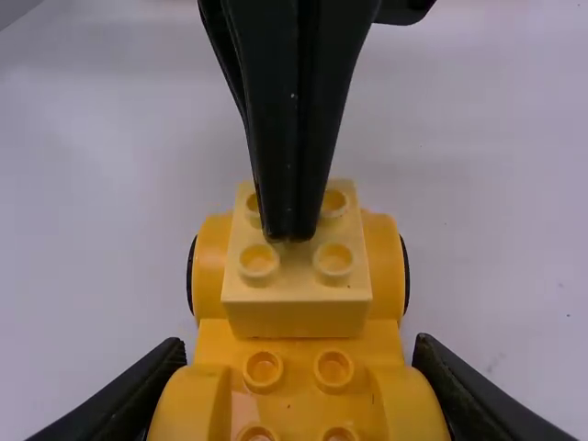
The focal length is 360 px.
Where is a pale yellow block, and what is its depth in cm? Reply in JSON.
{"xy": [296, 315], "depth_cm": 7.7}
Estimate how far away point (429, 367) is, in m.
0.08
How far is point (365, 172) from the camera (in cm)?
16.2
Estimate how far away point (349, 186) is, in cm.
9.2
